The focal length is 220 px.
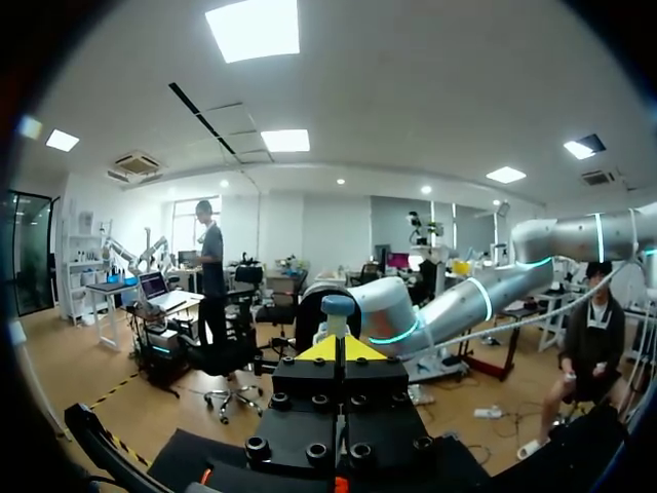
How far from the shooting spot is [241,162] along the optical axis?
312.1cm

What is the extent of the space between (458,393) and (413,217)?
1682 millimetres

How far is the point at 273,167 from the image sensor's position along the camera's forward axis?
3.228m

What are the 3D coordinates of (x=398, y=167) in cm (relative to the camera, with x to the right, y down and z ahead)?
(104.0, -154.7, 346.7)

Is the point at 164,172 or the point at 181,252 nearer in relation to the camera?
the point at 164,172

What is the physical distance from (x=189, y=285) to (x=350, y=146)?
4379 millimetres

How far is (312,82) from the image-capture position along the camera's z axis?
144.0 cm

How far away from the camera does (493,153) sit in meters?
2.340

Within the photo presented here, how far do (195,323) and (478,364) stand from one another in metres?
3.194

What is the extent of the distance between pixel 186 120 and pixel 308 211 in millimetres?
3451

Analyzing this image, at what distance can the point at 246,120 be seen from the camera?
193.0 cm

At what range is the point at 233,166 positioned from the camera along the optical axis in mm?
3123

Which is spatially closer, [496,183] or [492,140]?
[492,140]

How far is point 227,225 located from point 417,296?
452.6cm

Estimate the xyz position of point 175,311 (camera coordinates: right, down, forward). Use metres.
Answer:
(-1.249, 0.416, 1.281)

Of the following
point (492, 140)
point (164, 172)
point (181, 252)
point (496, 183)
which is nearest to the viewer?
point (492, 140)

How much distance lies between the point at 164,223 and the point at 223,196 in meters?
2.085

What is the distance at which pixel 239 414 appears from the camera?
3.844 ft

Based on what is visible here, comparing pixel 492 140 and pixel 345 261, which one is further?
pixel 345 261

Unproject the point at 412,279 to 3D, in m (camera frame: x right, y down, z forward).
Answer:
(1.539, 0.479, 4.395)

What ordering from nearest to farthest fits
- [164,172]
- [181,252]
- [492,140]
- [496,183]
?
[492,140] → [164,172] → [496,183] → [181,252]

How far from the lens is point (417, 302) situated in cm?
429.0

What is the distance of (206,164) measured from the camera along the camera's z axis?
2.978m
